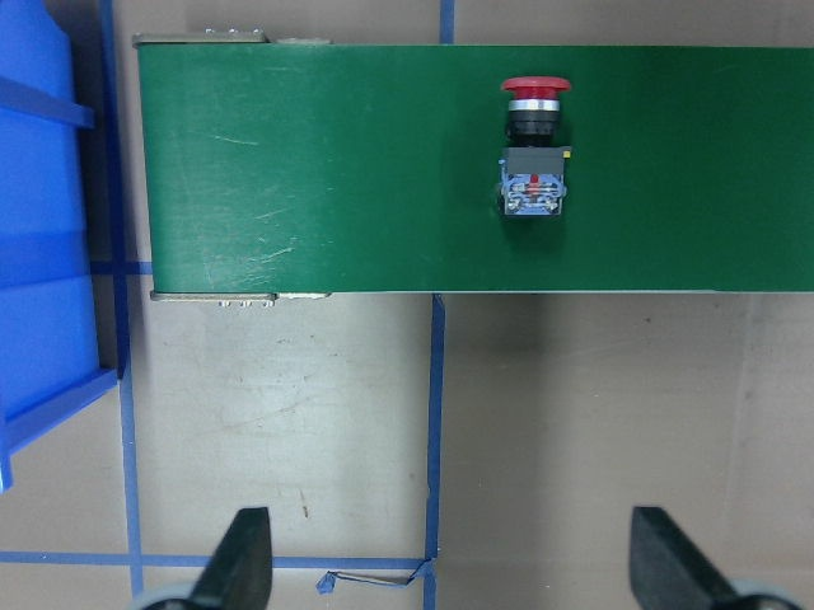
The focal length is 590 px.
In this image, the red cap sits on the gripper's right.
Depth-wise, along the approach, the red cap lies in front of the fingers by 20.7cm.
